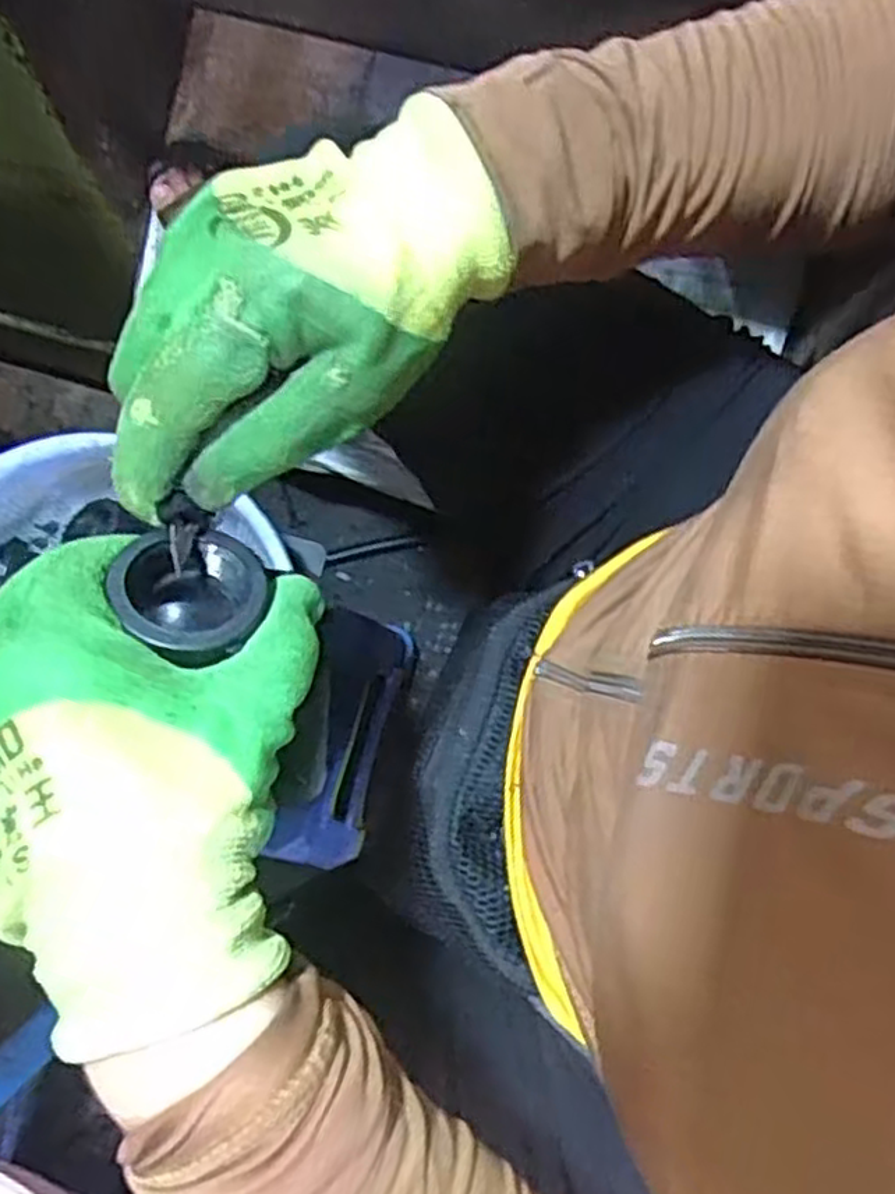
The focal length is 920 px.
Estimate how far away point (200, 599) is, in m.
0.266
